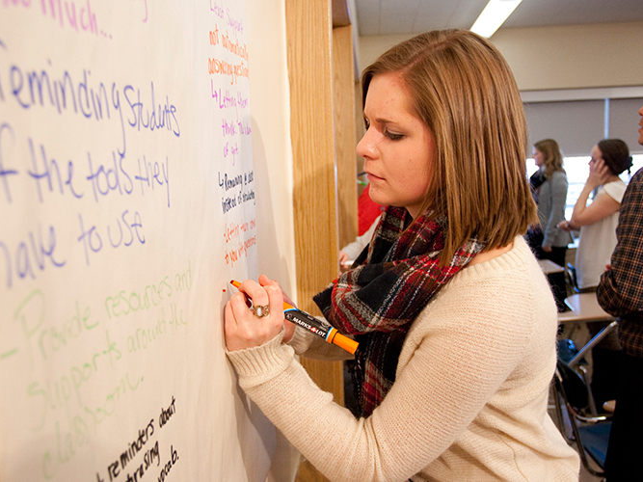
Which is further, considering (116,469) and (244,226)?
(244,226)

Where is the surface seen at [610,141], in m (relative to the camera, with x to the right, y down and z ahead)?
(1.96, -0.68, 3.20)

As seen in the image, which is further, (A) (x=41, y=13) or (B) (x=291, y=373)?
(B) (x=291, y=373)

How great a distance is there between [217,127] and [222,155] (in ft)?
0.13

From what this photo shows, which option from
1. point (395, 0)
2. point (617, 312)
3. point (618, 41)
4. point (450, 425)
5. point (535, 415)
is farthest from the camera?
point (618, 41)

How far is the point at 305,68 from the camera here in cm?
124

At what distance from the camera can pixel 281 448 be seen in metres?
1.09

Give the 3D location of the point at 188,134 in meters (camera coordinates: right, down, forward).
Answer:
(-0.15, -0.12, 0.51)

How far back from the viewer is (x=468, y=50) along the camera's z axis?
75 cm

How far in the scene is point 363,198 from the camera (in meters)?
2.98

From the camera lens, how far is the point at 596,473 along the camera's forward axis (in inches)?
66.8

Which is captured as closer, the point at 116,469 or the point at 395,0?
the point at 116,469

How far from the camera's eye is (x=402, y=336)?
848 millimetres

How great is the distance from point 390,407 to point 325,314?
0.27 metres

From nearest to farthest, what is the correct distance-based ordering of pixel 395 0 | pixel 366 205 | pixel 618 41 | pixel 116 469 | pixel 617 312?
pixel 116 469, pixel 617 312, pixel 366 205, pixel 395 0, pixel 618 41

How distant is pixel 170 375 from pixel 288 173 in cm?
87

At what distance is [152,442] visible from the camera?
405 mm

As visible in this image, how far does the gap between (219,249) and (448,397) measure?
38 cm

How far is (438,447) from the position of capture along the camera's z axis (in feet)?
2.23

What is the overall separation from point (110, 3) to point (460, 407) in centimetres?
63

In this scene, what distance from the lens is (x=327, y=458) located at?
0.69 m

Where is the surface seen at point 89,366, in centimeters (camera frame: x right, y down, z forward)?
(-16, 9, 31)

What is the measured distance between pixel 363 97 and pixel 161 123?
0.59 metres
